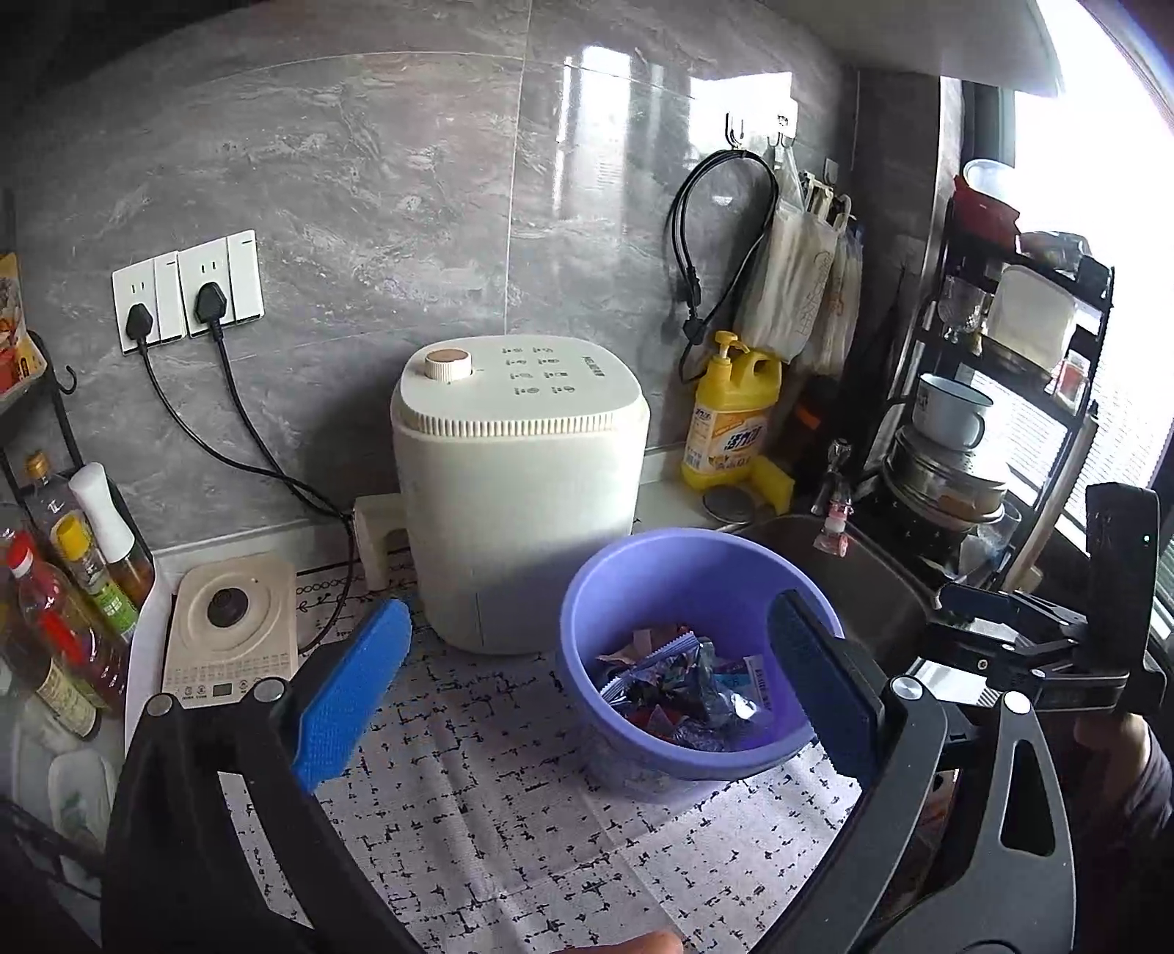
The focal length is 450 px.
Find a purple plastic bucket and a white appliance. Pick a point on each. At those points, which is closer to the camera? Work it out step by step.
Purple plastic bucket: at (661, 573), depth ≈ 35.0 cm
White appliance: at (514, 500), depth ≈ 30.8 cm
Comparison: 30.8 < 35.0
Closer to the camera: white appliance
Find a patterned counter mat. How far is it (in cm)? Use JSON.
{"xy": [470, 808], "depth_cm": 27.7}
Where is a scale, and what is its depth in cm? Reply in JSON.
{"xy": [228, 632], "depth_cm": 33.8}
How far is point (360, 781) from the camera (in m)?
0.28
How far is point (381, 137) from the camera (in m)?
0.30
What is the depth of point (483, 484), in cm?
29.7
